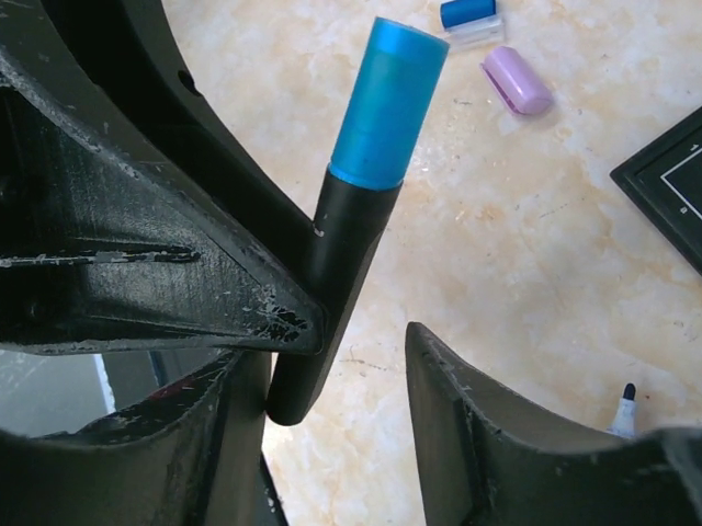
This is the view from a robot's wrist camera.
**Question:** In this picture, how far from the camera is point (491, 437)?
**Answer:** 0.065 metres

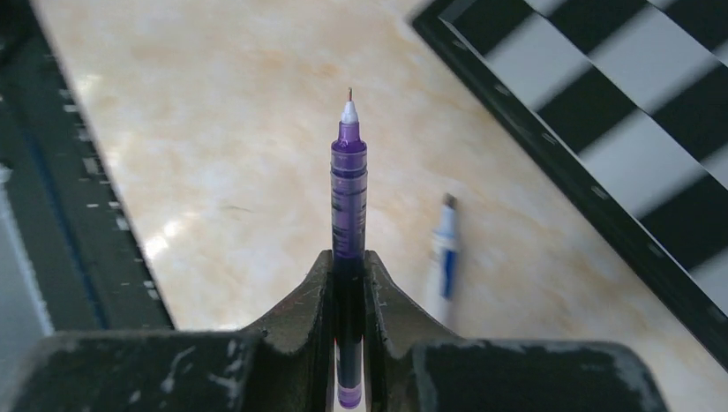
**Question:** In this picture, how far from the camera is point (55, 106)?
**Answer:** 0.353 metres

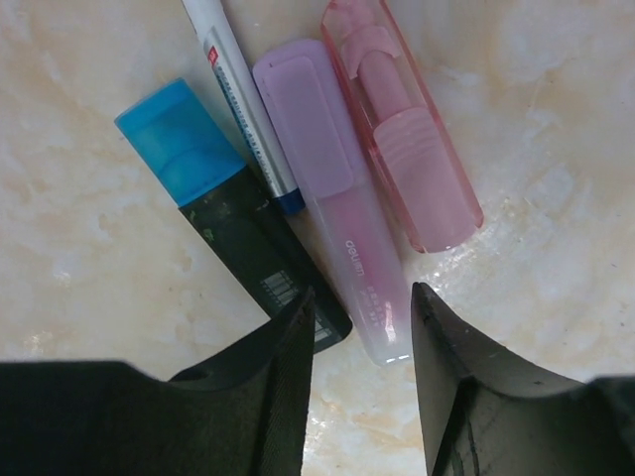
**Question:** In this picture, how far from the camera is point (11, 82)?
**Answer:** 0.148 metres

